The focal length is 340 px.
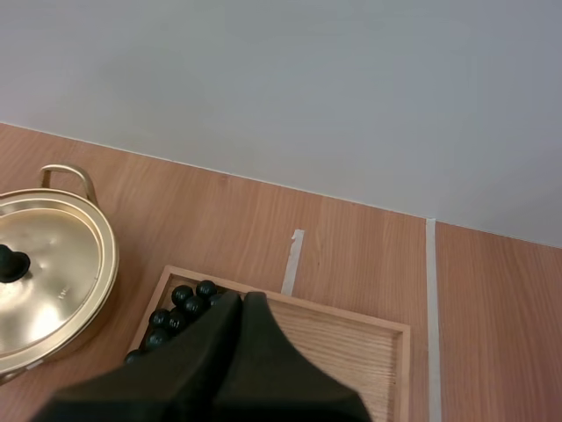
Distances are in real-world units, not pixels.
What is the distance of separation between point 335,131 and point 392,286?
0.610ft

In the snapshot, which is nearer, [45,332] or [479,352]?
[45,332]

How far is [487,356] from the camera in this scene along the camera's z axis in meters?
0.357

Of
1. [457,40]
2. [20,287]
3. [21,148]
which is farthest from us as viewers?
[21,148]

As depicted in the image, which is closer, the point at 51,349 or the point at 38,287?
the point at 51,349

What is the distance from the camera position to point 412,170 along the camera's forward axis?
37.7 centimetres

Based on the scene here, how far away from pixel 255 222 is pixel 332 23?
23.5cm

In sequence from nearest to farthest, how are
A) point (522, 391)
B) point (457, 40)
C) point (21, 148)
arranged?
point (457, 40), point (522, 391), point (21, 148)

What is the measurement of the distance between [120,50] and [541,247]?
537 millimetres

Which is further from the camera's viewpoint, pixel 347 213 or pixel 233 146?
pixel 347 213

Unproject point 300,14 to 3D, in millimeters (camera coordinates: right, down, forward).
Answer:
(13, -153, 259)

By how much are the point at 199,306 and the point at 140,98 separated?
0.235 m

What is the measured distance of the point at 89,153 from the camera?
45.2 centimetres

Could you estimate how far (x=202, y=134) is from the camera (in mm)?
401

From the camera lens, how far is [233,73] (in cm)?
31.9

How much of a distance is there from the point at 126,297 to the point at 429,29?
0.372 m

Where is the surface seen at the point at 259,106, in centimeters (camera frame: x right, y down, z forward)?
(-2.4, -11.0, 34.7)

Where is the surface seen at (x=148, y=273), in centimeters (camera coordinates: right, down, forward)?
(-14.8, 6.5, 37.4)

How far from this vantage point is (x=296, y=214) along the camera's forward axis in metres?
0.429

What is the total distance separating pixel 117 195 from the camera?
42.2 cm

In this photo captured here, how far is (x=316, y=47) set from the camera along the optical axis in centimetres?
27.8

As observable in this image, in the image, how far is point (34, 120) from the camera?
1.463ft
